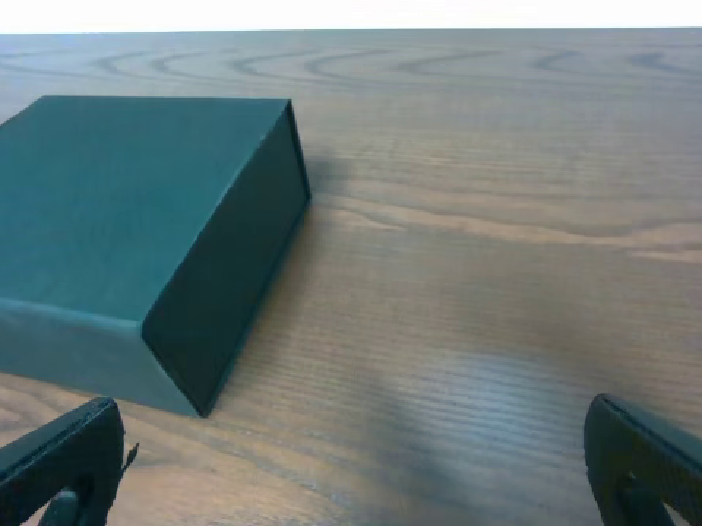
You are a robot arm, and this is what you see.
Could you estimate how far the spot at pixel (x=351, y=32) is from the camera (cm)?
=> 57.5 centimetres
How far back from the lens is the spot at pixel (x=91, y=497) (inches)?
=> 3.4 inches
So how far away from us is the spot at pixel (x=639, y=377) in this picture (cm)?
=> 23.5 centimetres
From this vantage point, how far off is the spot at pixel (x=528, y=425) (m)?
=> 0.225 metres
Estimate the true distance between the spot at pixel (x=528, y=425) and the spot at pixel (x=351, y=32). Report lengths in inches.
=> 20.0 inches
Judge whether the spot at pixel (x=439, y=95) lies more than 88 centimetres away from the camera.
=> nope
